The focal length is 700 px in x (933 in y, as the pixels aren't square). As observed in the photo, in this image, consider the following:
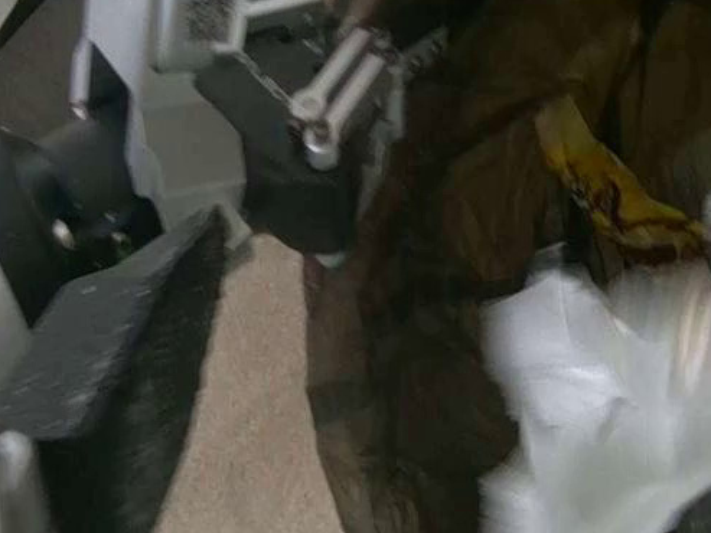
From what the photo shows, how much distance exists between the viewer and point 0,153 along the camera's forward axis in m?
0.222

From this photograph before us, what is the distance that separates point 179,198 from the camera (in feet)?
0.764

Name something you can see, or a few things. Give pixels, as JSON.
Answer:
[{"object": "crumpled white paper", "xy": [610, 425]}, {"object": "yellow wrapper", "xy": [610, 202]}]

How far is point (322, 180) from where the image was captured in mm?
252

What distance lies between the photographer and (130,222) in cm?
24.4

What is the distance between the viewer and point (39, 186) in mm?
230

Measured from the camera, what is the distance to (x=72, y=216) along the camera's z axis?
0.237m
